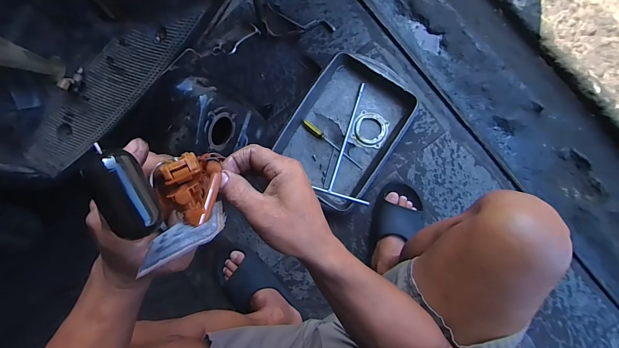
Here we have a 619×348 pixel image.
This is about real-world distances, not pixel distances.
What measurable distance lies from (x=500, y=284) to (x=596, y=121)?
2.401 feet

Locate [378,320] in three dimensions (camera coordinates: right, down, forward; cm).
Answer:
(7.5, 15.9, 33.3)

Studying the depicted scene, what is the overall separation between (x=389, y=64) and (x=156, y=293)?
842 mm

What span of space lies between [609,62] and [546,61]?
152 millimetres

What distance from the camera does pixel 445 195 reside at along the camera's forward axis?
29.81 inches

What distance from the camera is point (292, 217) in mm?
270

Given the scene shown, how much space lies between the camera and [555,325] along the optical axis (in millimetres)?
727

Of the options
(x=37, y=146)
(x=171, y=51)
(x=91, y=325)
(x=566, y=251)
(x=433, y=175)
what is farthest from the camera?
(x=433, y=175)

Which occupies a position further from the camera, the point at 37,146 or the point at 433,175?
the point at 433,175

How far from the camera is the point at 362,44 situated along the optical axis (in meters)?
0.792

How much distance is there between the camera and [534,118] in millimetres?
793

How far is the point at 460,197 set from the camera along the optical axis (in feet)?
2.473

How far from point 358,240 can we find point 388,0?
651 millimetres

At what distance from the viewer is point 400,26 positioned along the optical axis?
826 millimetres

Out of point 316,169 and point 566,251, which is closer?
point 566,251

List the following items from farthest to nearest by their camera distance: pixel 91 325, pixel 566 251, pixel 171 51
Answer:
pixel 171 51 → pixel 566 251 → pixel 91 325

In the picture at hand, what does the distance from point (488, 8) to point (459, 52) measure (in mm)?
165

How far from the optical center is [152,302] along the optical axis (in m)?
0.789

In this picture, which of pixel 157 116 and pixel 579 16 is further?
pixel 579 16

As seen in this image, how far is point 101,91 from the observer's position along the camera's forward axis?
0.555 metres

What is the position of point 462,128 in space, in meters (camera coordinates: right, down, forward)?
(0.387, -0.114, 0.773)

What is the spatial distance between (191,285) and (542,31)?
1136 millimetres

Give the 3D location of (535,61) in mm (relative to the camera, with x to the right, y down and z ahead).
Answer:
(594, -295, 806)
